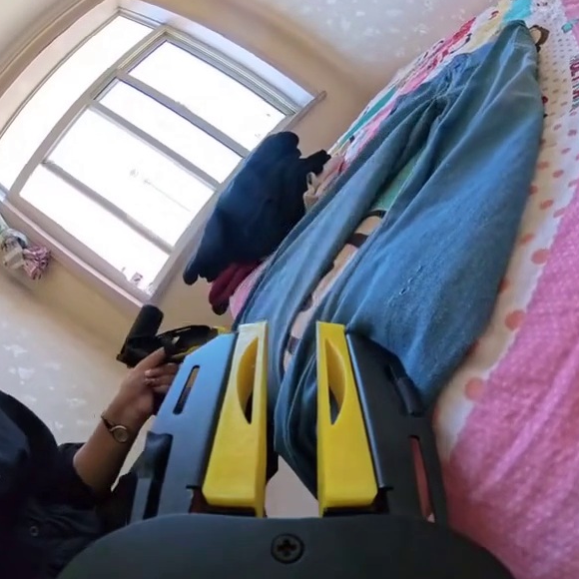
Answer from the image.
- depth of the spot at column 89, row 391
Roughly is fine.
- 98 cm.
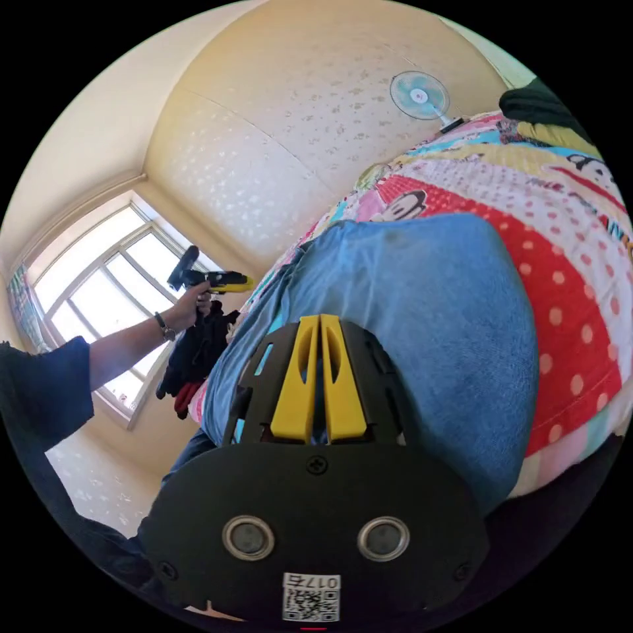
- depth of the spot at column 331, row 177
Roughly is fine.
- 124 cm.
